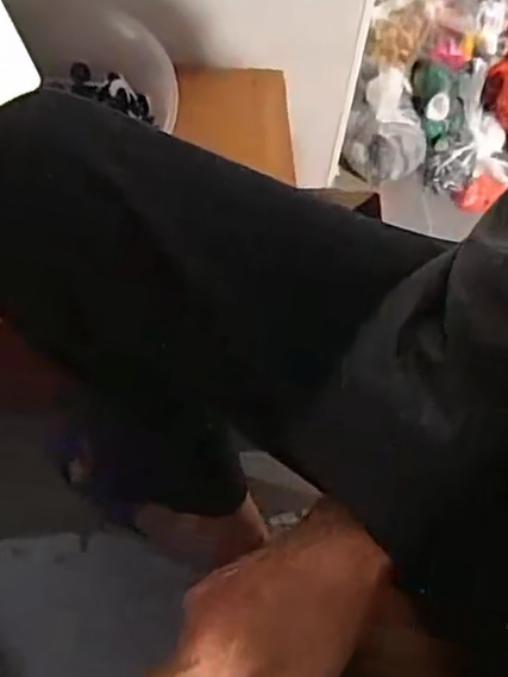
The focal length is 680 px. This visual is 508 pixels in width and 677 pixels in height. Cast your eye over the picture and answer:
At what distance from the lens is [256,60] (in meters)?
0.741

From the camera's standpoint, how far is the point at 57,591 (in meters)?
0.768

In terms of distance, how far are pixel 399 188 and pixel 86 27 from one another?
55.2 centimetres

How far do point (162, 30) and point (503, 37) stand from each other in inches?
21.15

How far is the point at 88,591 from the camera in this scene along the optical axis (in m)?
0.776

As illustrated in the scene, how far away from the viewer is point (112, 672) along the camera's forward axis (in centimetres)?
73.8

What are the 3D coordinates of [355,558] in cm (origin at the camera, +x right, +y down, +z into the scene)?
(4.6, 9.9, 30.2)

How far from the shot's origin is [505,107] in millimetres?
979

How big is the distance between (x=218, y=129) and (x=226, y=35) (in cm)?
9.7

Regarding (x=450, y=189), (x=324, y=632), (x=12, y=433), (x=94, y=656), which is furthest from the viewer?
(x=450, y=189)

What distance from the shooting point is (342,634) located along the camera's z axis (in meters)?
0.297

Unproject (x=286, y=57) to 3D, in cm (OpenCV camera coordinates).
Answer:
(3.7, -29.9, 74.1)

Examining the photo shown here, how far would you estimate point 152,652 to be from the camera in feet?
2.493

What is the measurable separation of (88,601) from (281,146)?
0.562 meters

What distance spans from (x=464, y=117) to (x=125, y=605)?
0.777 metres

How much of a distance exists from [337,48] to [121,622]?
674 millimetres

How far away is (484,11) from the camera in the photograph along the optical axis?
0.953 metres

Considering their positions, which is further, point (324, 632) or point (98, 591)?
point (98, 591)

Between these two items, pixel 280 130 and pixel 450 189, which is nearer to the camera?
pixel 280 130

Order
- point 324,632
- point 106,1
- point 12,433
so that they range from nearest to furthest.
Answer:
point 324,632 < point 106,1 < point 12,433

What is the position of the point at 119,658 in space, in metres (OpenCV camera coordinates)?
(-0.146, 0.353, 0.746)

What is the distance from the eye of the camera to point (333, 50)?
739 millimetres
